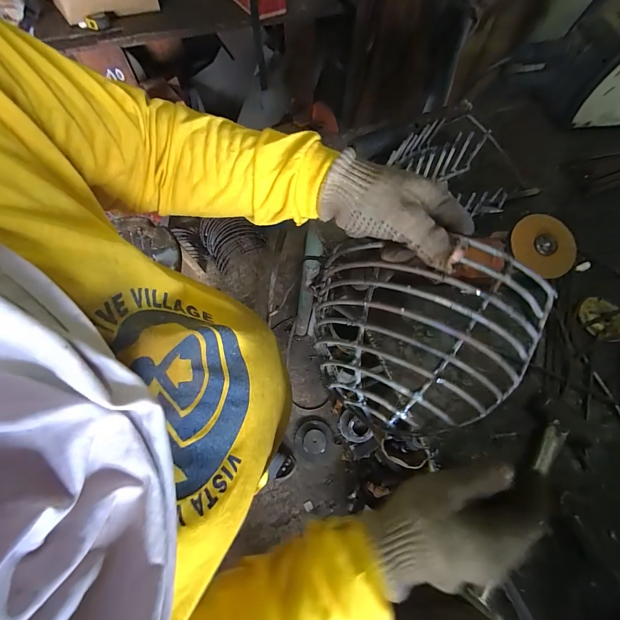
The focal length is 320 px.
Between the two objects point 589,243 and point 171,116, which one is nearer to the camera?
point 171,116

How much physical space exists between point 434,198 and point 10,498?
31.4cm

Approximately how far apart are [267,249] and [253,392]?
1241mm

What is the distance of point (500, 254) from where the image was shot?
0.271 m

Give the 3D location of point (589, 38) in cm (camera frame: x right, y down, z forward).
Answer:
(49.9, -48.5, 56.8)

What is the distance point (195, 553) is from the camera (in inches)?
8.59

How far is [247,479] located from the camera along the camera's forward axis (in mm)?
278

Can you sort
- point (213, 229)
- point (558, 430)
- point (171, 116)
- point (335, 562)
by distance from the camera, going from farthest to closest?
point (213, 229) → point (558, 430) → point (171, 116) → point (335, 562)

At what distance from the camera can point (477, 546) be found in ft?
0.788

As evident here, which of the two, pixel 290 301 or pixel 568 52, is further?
pixel 290 301

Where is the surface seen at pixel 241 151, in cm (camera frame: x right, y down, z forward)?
(-6.3, -14.4, 28.9)

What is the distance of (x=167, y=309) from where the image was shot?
25.2 centimetres

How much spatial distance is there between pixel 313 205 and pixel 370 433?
983mm

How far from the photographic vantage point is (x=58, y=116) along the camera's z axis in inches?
7.85

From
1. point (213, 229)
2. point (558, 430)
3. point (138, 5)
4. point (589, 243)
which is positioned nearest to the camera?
point (558, 430)

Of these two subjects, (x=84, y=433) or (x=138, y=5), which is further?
(x=138, y=5)

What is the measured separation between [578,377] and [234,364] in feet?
1.561

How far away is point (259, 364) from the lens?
1.037ft

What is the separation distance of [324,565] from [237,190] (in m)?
0.337

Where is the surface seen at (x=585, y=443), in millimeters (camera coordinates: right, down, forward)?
(334, 162, 386)

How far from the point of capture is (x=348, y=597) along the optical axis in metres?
0.238

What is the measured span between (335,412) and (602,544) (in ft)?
3.186

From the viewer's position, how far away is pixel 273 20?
1022mm
